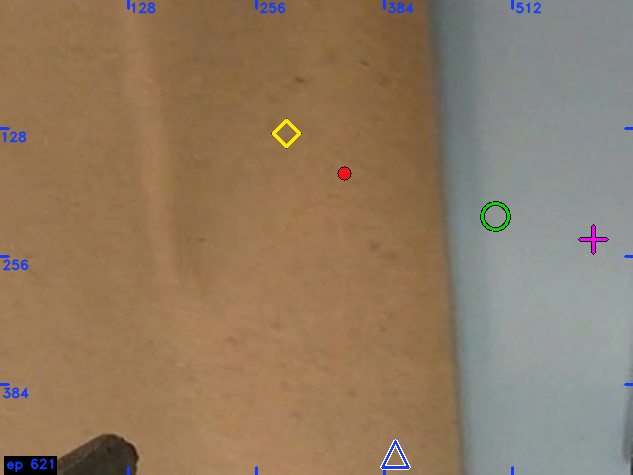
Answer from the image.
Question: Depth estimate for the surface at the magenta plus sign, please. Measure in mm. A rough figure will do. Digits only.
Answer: 136

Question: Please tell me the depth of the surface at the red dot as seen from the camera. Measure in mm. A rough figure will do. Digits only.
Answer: 149

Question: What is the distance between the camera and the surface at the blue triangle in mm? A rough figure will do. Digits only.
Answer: 161

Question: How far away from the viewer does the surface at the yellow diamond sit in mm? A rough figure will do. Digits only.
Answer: 152

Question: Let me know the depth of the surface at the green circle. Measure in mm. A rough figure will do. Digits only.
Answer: 141

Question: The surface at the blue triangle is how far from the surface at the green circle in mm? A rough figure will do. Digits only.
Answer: 49

